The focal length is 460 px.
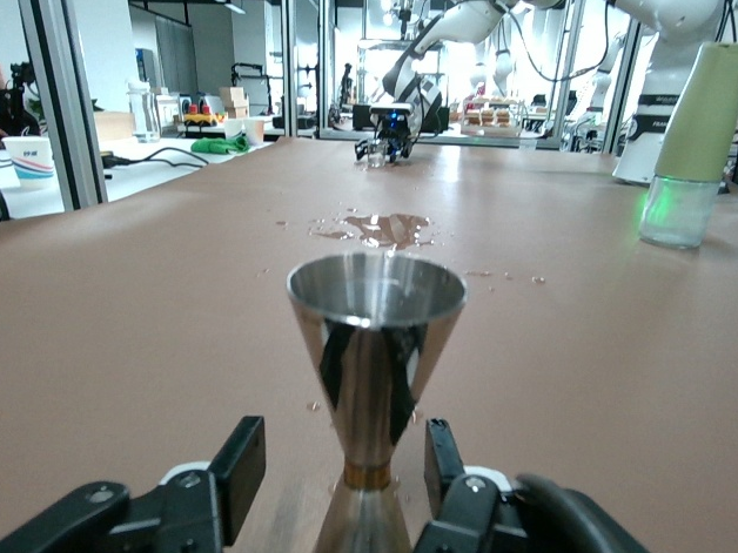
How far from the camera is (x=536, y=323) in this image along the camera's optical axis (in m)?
0.361

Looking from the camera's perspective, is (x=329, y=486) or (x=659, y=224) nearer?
(x=329, y=486)

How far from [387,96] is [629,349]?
3.664 feet

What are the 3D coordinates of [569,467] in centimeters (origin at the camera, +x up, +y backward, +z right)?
(-9.3, -21.7, 9.7)

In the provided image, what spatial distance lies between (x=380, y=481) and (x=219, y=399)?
146 mm

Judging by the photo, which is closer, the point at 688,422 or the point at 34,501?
the point at 34,501

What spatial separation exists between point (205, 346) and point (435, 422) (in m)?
0.202

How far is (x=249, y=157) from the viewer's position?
122.4 centimetres

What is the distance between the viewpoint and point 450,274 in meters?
0.128

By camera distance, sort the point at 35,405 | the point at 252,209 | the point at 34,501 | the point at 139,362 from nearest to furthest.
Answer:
the point at 34,501
the point at 35,405
the point at 139,362
the point at 252,209

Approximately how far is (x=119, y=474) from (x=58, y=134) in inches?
20.24

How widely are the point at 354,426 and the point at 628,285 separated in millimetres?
413

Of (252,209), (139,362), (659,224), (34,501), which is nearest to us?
(34,501)

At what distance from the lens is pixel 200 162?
1133 mm

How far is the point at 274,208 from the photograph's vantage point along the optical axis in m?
0.695

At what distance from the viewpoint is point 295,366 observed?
0.954 feet

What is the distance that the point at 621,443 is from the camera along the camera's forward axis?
234 mm

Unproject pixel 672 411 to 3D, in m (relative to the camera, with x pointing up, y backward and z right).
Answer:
(-0.079, -0.261, 0.177)

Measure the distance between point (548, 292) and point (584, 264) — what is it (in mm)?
106

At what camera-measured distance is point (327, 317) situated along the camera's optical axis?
0.105m

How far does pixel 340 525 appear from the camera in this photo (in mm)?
148

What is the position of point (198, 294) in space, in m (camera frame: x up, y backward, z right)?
(-0.015, -0.391, -0.147)
